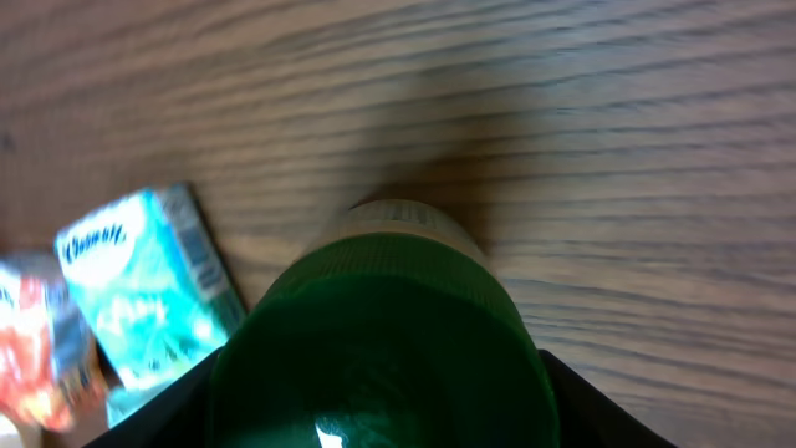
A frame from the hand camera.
Question: Compute the lateral displacement of the green lid at pixel (379,356) from the center of the fingertips.
Answer: 0.2 cm left

